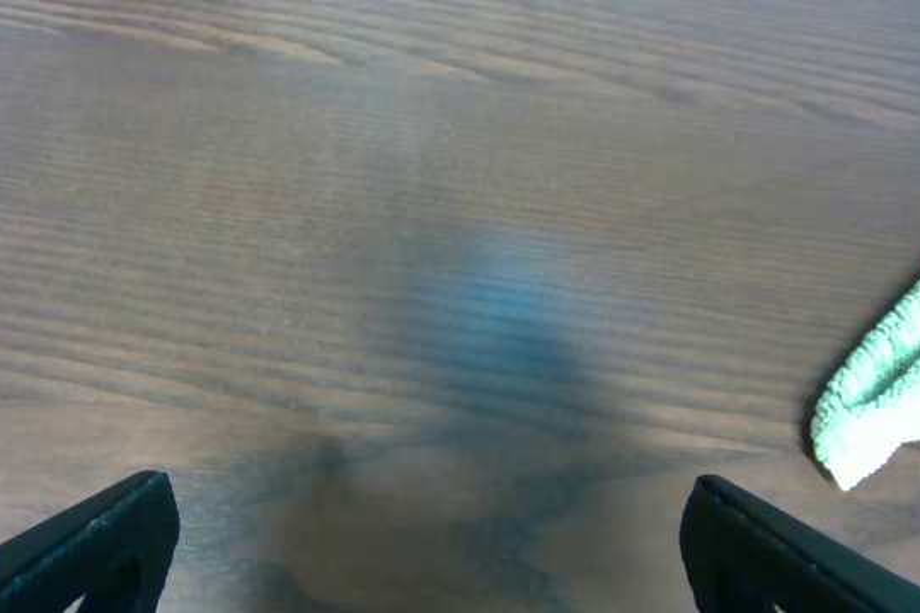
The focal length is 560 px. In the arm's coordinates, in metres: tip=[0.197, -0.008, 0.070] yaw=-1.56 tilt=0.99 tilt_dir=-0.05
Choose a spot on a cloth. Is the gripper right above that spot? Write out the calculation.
Cloth: pixel (891, 402)
Going straight down, the gripper lands at: (394, 557)
Offset right in the image ≈ 0.186 m
Offset up in the image ≈ 0.056 m
Image right, in the arm's axes = (cos(yaw), sin(yaw)) = (cos(-1.56), sin(-1.56)) = (0.011, -1.000)
Image up, in the arm's axes = (-sin(yaw), cos(yaw)) = (1.000, 0.011)
Move = offset right · image right + offset up · image up = 0.186 · (0.011, -1.000) + 0.056 · (1.000, 0.011) = (0.058, -0.185) m
Goal = tip + move = (0.197, -0.008) + (0.058, -0.185) = (0.255, -0.193) m
Length of the move = √(0.058² + (-0.185)²) = 0.194 m
Lined up (within 0.02 m)? 0.194 ≥ 0.02, so no
